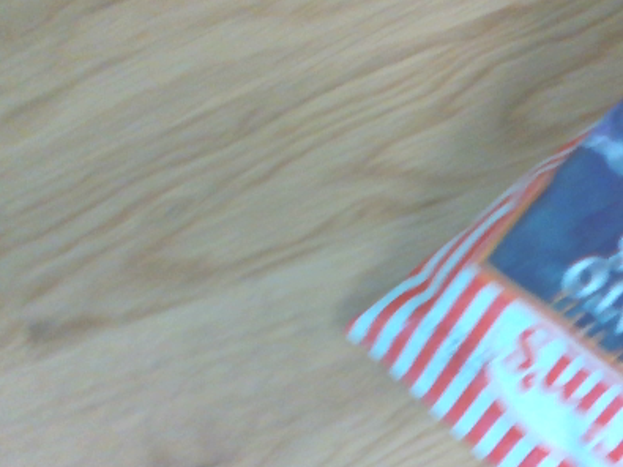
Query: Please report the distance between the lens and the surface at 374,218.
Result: 11.6 in.
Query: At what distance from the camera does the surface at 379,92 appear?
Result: 11.8 in.
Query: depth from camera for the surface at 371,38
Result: 12.0 in.
